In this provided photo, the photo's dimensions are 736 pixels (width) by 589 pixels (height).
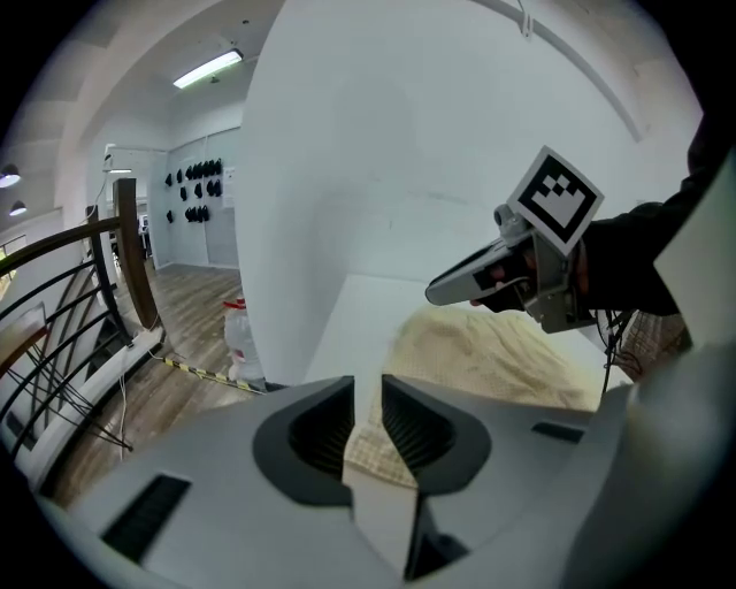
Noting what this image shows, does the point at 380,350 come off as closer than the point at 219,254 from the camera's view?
Yes

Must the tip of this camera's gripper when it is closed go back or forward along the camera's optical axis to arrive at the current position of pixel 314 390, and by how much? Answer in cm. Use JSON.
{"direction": "back", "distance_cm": 2.4}

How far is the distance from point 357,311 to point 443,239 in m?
0.367

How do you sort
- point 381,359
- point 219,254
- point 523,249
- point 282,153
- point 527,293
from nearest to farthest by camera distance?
point 523,249
point 527,293
point 381,359
point 282,153
point 219,254

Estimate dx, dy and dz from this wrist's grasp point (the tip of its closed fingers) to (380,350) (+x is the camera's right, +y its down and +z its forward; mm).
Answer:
(16, 51, 195)

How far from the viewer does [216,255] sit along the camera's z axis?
8.022 feet

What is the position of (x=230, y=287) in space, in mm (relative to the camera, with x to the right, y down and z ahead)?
(-1834, -84, 1979)

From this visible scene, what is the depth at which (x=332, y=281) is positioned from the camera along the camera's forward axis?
591 millimetres

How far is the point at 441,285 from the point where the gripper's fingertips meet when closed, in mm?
120

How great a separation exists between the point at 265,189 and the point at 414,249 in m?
0.534

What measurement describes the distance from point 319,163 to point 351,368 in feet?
1.837

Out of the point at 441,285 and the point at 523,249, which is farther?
the point at 441,285

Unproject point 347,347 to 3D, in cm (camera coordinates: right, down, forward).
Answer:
(-3.4, 9.8, 30.1)

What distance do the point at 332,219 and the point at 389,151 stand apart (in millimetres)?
270

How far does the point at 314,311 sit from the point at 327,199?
394 mm

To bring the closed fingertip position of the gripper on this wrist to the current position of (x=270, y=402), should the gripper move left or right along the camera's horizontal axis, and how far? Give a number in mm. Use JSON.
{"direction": "left", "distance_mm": 54}

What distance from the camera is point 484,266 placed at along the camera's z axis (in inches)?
5.62

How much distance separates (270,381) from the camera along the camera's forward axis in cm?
81.2

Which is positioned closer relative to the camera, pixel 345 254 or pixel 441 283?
pixel 441 283

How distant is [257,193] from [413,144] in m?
0.524

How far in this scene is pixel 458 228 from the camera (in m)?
0.509

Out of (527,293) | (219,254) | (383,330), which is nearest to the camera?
(527,293)

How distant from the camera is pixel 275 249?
55.2 centimetres

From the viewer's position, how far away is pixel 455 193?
46.8 centimetres

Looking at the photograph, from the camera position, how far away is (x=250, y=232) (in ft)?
1.735

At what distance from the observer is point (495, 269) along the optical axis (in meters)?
0.139

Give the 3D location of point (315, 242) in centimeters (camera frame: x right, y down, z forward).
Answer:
(-16.8, -16.7, 54.2)
